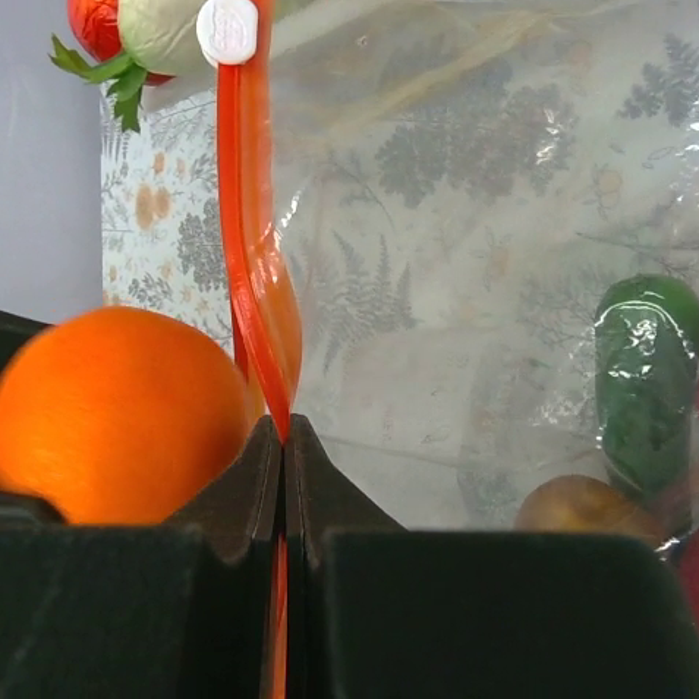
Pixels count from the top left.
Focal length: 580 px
**How long is the smooth green stub at its longest point in centimeters?**
9.5 centimeters

**how far away is the smooth green stub from the camera in this shot
(in centimeters)**
23.2 centimeters

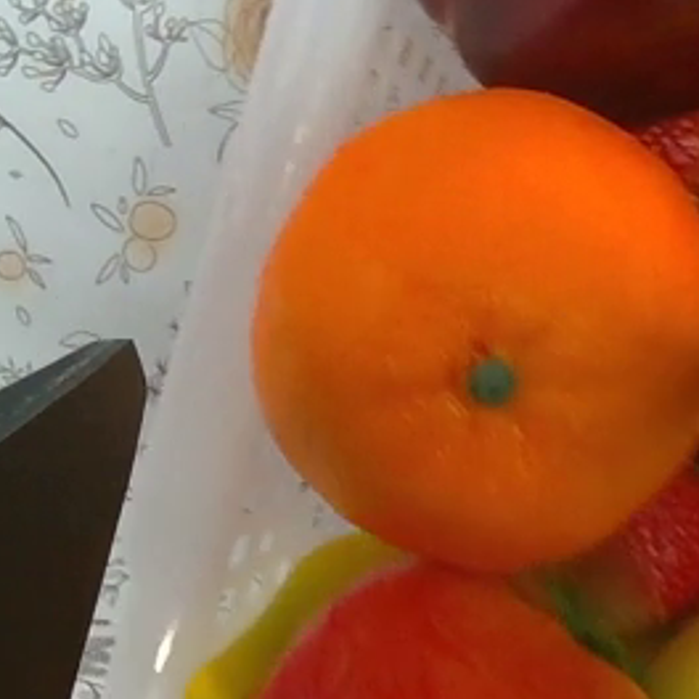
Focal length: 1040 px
**how far away is the orange at [493, 316] from the camera in this shot
(in centimeters)**
13.7 centimeters

